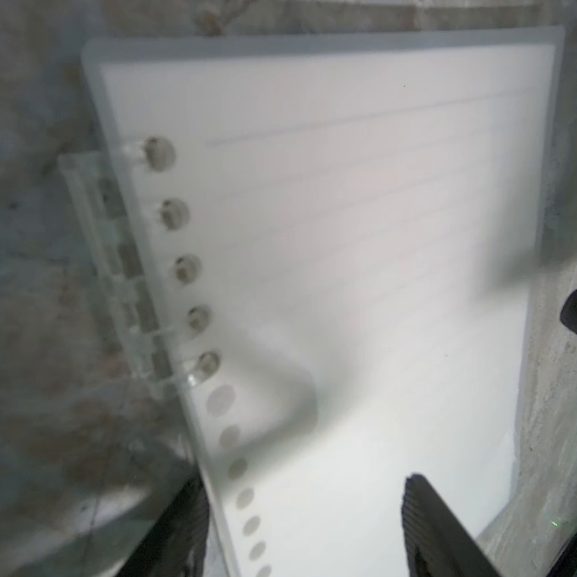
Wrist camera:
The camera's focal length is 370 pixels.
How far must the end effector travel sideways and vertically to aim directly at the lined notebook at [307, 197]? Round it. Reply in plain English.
I'd say 0.00 metres to the right and 0.06 metres up.

